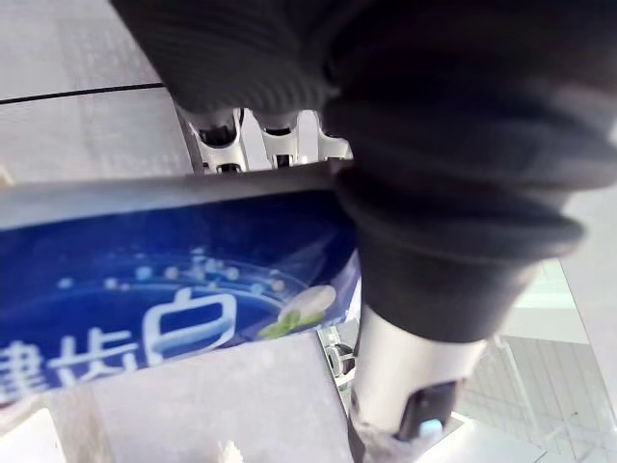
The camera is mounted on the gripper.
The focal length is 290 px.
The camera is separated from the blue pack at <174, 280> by 7.3 cm.
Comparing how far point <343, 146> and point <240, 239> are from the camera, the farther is point <343, 146>.
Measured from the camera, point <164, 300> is 7.3 cm away.
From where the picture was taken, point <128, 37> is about 37.7 cm away.
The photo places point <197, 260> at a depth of 7.4 cm.
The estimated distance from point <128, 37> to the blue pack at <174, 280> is 45.6 cm.
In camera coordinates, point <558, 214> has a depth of 5.2 cm.
